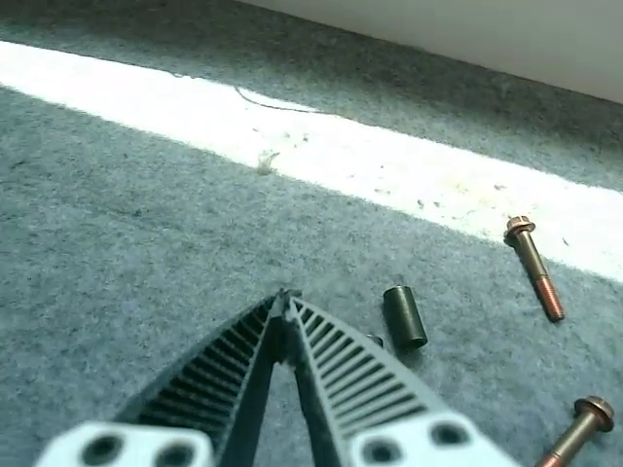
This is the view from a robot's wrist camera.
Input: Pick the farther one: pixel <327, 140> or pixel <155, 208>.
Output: Pixel <327, 140> is more distant.
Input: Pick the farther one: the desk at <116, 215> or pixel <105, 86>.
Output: Pixel <105, 86> is more distant.
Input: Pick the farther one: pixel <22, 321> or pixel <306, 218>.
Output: Pixel <306, 218> is more distant.
